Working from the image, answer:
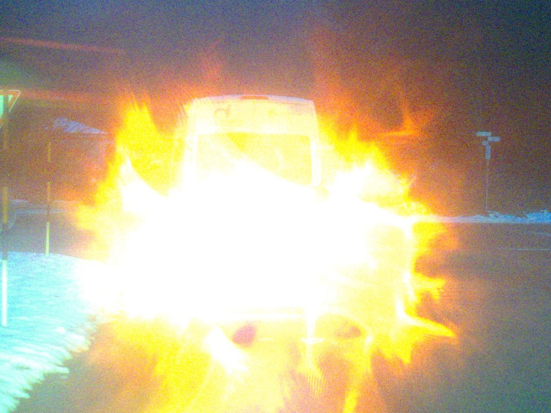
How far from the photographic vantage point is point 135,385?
10.7 metres

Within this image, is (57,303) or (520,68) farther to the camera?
(520,68)

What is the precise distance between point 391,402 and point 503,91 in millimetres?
48271

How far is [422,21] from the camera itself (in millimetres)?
58793

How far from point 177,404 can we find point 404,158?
50480 mm

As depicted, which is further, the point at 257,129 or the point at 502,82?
the point at 502,82

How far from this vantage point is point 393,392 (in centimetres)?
1060

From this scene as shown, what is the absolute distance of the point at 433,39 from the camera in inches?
2288

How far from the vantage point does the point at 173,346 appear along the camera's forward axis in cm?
1101

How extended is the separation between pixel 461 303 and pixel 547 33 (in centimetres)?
3961

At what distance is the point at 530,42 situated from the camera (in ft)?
185

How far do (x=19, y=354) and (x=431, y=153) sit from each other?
50.2 m

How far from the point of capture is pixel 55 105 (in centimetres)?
2354

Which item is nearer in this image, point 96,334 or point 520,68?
point 96,334

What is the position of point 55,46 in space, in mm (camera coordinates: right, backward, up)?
(-3703, -23427, 2666)

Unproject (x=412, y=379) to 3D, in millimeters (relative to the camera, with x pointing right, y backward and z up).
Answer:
(1084, -11003, -1362)

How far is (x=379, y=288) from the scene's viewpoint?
444 inches

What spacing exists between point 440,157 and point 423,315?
45.0m

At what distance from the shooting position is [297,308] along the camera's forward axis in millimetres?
11014

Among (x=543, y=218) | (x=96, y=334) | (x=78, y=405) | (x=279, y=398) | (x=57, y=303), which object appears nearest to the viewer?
(x=78, y=405)

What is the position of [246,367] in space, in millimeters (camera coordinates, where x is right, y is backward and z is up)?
(-234, -11111, -1277)

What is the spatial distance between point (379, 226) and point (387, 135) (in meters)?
48.8

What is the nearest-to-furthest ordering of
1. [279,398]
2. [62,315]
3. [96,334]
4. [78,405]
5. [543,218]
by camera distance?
[78,405], [279,398], [96,334], [62,315], [543,218]
